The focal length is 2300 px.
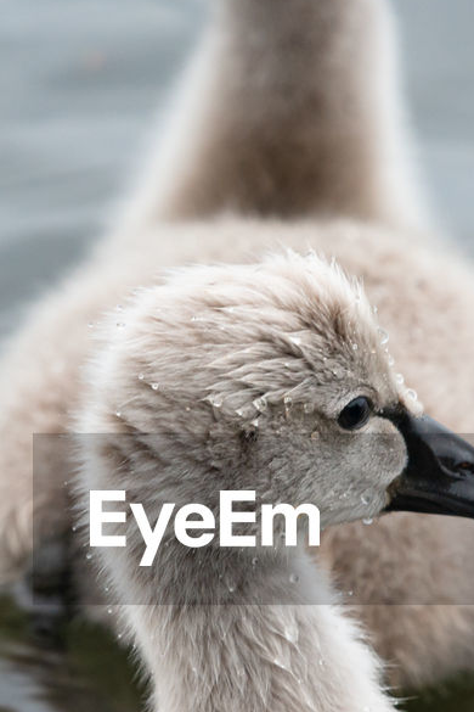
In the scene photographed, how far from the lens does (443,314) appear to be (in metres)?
4.16

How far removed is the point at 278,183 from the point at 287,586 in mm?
1775

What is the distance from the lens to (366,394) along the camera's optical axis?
3.19 m

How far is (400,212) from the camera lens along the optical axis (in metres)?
4.94

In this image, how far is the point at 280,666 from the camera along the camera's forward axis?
3.17 meters

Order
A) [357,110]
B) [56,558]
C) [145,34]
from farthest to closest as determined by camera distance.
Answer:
[145,34]
[357,110]
[56,558]

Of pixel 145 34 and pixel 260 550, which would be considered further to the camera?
pixel 145 34

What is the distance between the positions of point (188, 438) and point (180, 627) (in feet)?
0.96

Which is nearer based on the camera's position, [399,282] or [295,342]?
[295,342]

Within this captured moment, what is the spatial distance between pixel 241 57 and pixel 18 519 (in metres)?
1.28

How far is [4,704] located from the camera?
409cm

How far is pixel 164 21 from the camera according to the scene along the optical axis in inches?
277

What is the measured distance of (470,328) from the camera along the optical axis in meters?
4.17

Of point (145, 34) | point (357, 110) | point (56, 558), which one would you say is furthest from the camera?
point (145, 34)

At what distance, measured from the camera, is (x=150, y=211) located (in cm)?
493

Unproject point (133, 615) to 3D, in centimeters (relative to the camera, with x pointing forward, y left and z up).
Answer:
(328, 15, -37)

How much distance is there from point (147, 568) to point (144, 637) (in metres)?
0.12

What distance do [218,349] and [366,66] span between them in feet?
6.73

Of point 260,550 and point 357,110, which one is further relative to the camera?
point 357,110

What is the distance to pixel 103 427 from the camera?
3.14 m

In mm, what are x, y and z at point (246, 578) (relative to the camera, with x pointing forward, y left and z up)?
(3190, -13, -310)

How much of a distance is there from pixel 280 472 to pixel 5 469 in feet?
3.85

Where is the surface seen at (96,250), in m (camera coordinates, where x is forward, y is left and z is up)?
(5.01, 0.30, 0.23)
